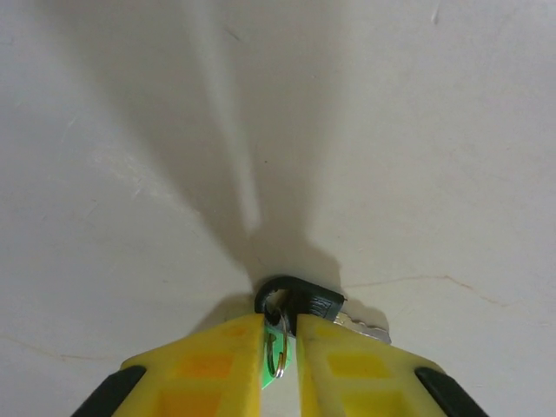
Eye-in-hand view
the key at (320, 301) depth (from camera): 0.092 m.
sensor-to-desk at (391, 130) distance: 0.080 m.
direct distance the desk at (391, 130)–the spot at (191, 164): 0.049 m.
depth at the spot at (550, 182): 0.082 m.
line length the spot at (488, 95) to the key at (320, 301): 0.064 m.
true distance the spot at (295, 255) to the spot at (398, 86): 0.049 m.
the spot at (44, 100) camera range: 0.083 m.
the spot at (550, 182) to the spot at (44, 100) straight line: 0.125 m.
